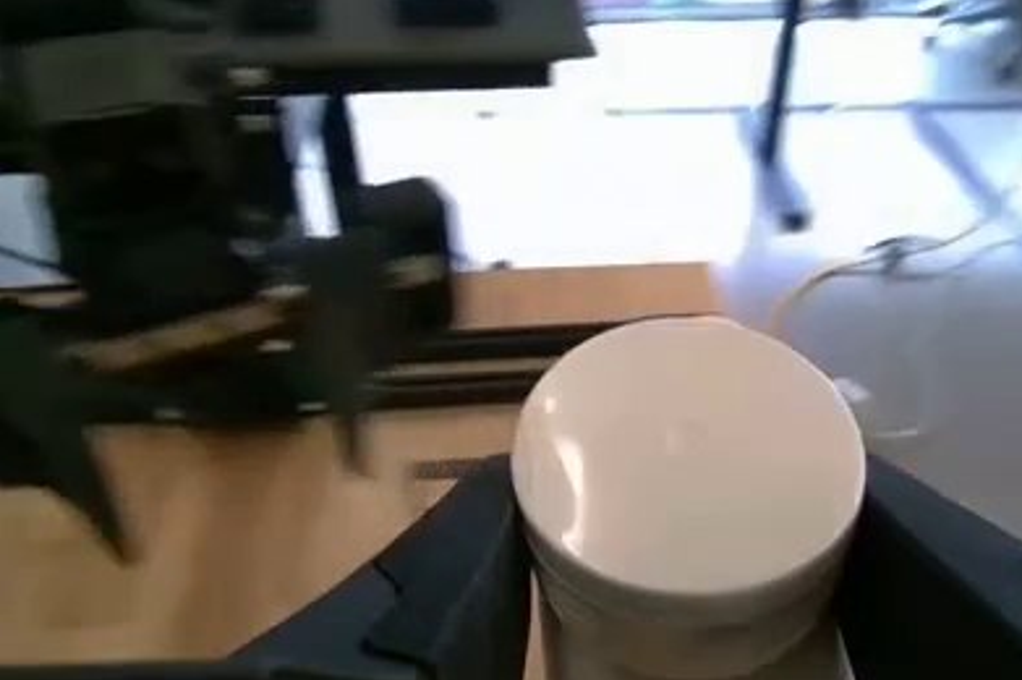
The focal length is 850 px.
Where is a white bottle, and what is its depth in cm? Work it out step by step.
Pixel: (691, 461)
Endpoints: (537, 564), (837, 564)
Size in pixels = 837 - 537 = 300 px
True size: about 3.1 cm
Distance = focal length * true size / size in pixels = 850 * 3.1 / 300 = 8.8 cm
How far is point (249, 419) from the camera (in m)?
0.666
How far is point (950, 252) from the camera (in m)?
2.468
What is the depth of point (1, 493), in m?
0.607
